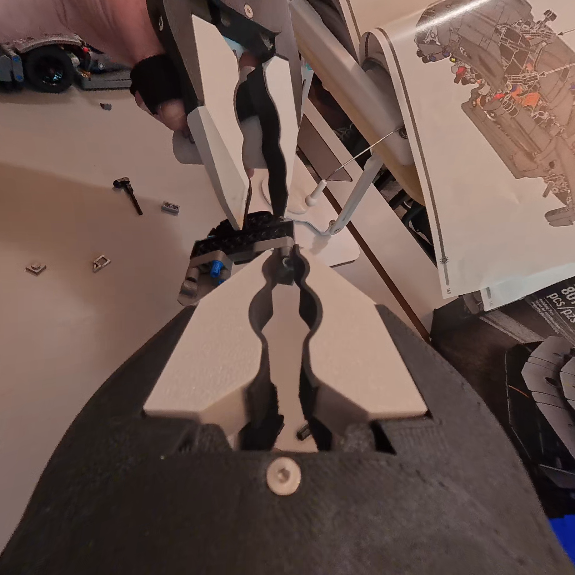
Depth of the point at <551, 278> from the viewer (m)? Tell me briefly. Answer: It's 0.230 meters away.
How far from the blue pin seen at <216, 269> is the open instruction booklet seen at <500, 120> (m)? Tell me briefly. Answer: About 0.219 meters apart.
Answer this for the image: the open instruction booklet seen at <500, 120> closer to the camera than the point at <258, 19>? Yes or no? Answer: no
